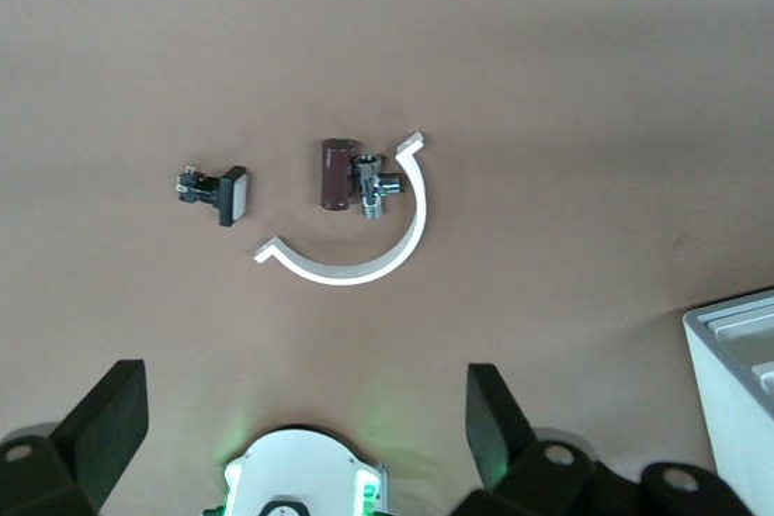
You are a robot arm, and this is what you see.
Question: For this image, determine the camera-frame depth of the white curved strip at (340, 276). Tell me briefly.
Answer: Somewhere near 53.6 centimeters.

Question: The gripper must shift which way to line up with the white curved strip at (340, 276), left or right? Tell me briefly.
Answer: Right for the white curved strip at (340, 276).

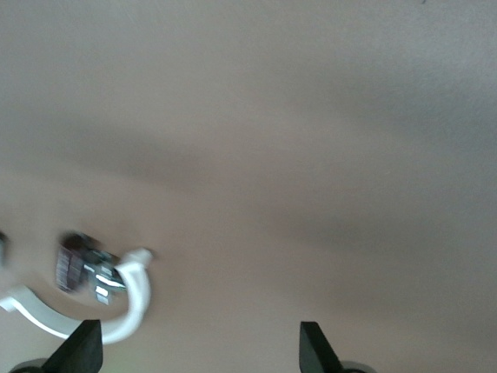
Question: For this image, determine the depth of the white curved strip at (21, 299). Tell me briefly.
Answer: Somewhere near 38.8 centimeters.

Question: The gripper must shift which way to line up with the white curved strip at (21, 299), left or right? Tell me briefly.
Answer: Left for the white curved strip at (21, 299).

